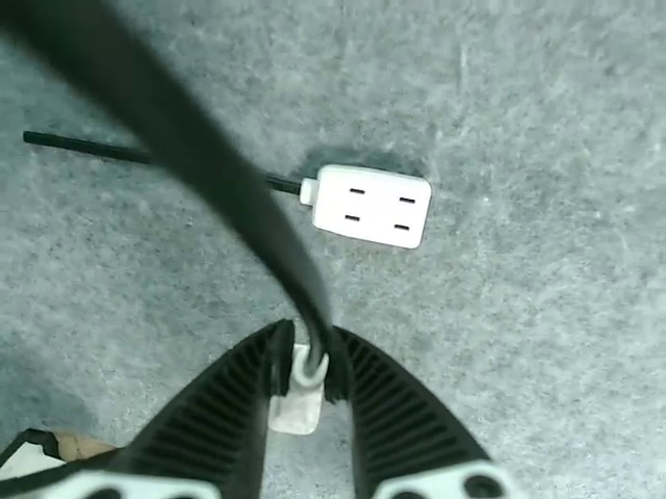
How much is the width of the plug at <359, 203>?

Roughly 31 mm.

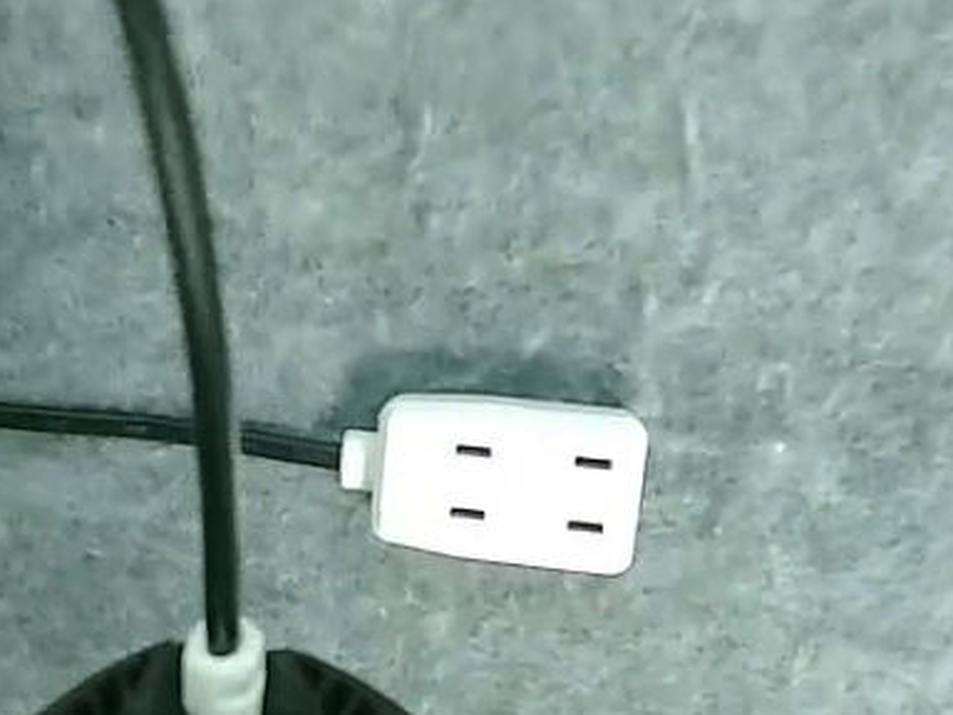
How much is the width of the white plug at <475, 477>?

Roughly 30 mm.

